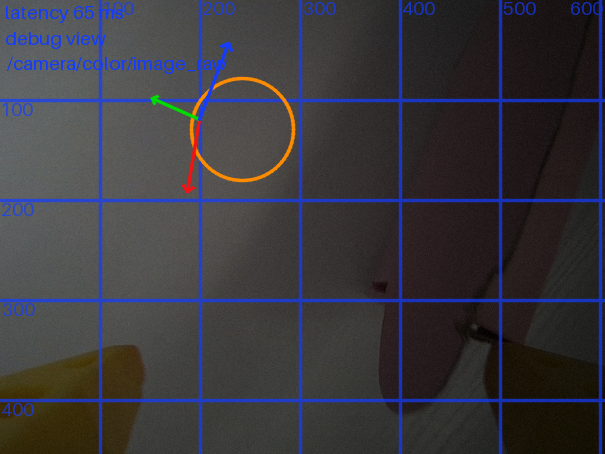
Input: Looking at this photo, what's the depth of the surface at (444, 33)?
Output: 22.9 cm.
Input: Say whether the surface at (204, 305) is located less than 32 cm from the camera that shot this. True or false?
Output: True.
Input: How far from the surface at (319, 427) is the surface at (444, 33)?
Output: 25.1 cm.
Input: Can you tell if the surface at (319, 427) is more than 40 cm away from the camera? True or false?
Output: False.
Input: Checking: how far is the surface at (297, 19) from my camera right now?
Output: 24.3 cm.
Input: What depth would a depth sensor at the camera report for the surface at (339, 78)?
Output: 23.5 cm.
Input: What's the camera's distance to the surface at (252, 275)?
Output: 22.9 cm.
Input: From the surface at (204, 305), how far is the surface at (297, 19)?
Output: 19.5 cm.
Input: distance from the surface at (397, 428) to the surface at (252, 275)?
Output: 12.1 cm.
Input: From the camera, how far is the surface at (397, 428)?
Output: 20.9 cm.
